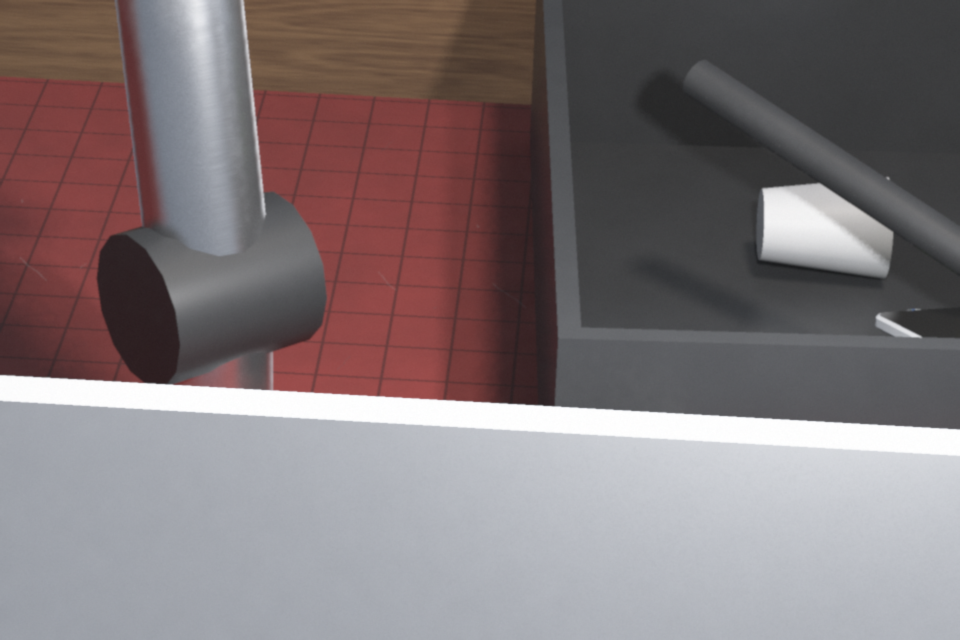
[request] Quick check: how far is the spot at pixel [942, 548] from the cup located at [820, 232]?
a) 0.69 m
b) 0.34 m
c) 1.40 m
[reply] a) 0.69 m
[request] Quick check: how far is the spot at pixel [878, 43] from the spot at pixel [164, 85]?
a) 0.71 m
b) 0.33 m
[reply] a) 0.71 m
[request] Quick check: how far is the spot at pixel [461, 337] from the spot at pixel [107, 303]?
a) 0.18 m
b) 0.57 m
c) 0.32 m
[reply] c) 0.32 m
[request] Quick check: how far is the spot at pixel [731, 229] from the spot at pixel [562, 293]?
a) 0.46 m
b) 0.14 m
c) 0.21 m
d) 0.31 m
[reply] a) 0.46 m
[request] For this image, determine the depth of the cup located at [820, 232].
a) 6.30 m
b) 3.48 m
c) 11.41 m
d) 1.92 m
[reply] d) 1.92 m
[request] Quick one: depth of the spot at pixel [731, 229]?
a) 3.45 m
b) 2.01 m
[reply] b) 2.01 m
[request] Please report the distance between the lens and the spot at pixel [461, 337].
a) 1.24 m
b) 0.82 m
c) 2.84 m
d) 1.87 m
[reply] d) 1.87 m
